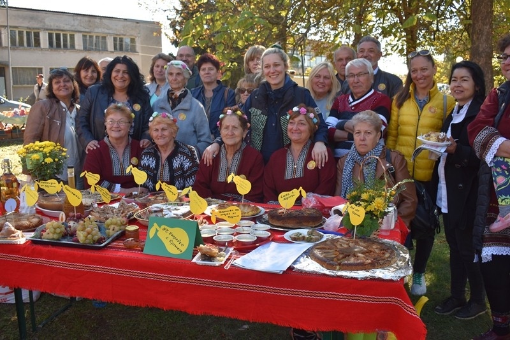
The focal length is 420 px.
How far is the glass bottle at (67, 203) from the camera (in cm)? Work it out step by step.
Opposite edges: (68, 168), (77, 216)
Physical span: about 34.3 cm
Span in the image = sqrt((77 - 68)^2 + (216 - 168)^2) = 49 px
Depth = focal length * physical span / span in the image = 420 * 34.3 / 49 = 294.0 cm
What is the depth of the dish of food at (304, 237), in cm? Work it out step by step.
Opposite edges: (283, 235), (325, 237)
Physical span: about 24.5 cm
Span in the image = sqrt((325 - 283)^2 + (237 - 235)^2) = 42 px
Depth = focal length * physical span / span in the image = 420 * 24.5 / 42 = 245.0 cm
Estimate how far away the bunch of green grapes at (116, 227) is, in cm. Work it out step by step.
Opposite edges: (105, 230), (128, 220)
Physical span: about 15.4 cm
Span in the image = sqrt((128 - 105)^2 + (230 - 220)^2) = 25 px
Depth = focal length * physical span / span in the image = 420 * 15.4 / 25 = 258.7 cm
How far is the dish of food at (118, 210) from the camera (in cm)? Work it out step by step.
Opposite edges: (91, 213), (139, 207)
Physical span: about 34.2 cm
Span in the image = sqrt((139 - 91)^2 + (213 - 207)^2) = 48 px
Depth = focal length * physical span / span in the image = 420 * 34.2 / 48 = 299.3 cm
